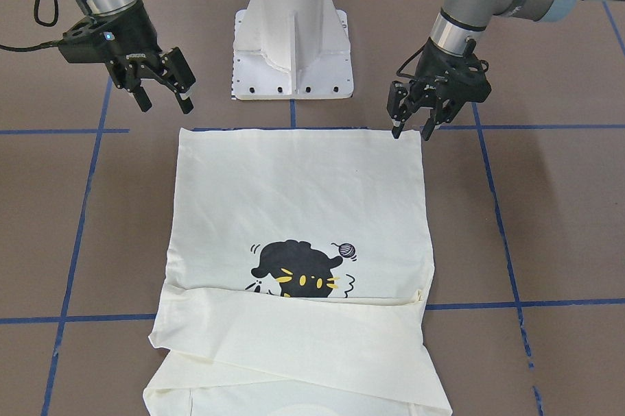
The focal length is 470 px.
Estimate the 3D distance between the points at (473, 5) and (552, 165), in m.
0.450
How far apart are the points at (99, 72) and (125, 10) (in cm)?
43.7
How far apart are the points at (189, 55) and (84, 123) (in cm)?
27.5
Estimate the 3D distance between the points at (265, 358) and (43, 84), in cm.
77.3
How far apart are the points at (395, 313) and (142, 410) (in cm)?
44.1
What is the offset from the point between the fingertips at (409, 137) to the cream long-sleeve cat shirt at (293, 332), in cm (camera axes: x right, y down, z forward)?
-21.0, 35.1, -6.6
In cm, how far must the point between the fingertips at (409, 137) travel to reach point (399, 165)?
9.9
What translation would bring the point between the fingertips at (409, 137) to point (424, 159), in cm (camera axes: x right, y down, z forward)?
4.8, 2.2, 9.9
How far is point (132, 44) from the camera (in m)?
0.688
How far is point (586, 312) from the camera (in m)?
0.856
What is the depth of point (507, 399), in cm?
78.6
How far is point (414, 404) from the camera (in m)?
0.767
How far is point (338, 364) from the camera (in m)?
0.791
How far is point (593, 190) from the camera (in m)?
0.969
